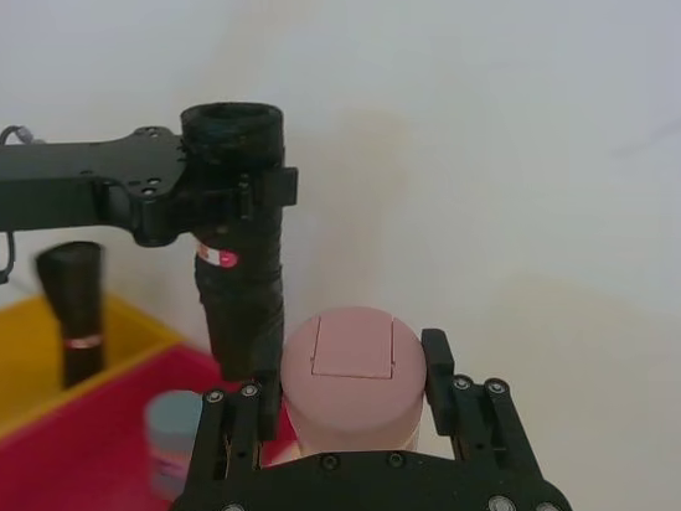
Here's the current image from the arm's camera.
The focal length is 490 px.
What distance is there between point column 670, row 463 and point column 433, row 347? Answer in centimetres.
My estimate is 25.0 cm.
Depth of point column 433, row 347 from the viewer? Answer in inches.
It's 6.4 in away.
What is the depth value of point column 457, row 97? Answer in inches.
Estimated at 12.3 in.
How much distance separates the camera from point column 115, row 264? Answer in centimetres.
Roughly 55.8 cm.
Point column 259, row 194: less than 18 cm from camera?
No
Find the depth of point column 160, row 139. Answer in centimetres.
Maybe 24.7 cm.
